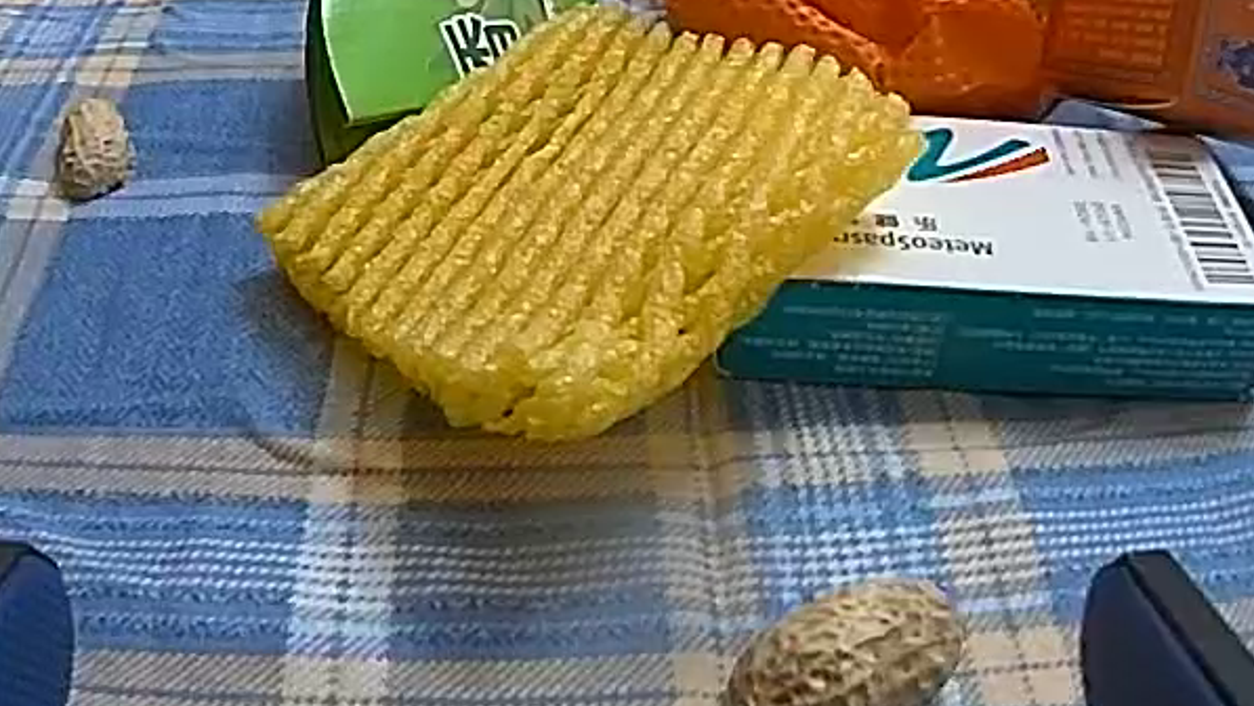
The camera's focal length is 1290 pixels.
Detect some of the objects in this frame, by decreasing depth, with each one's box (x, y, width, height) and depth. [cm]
peanut: [53, 95, 81, 107]; 23.3 cm
yellow foam net: [260, 6, 654, 433]; 17.9 cm

